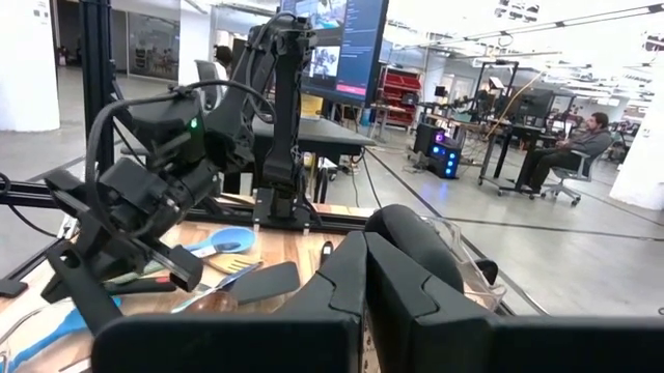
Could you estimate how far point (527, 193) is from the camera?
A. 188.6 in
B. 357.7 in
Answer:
A. 188.6 in
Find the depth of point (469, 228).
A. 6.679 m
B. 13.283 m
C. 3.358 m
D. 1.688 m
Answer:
C. 3.358 m
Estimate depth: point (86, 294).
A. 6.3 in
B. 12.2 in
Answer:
B. 12.2 in
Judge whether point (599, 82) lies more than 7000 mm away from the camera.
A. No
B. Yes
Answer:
A. No
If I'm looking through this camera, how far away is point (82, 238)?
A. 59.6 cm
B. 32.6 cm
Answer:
B. 32.6 cm
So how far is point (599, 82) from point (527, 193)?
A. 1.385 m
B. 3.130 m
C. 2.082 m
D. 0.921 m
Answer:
C. 2.082 m
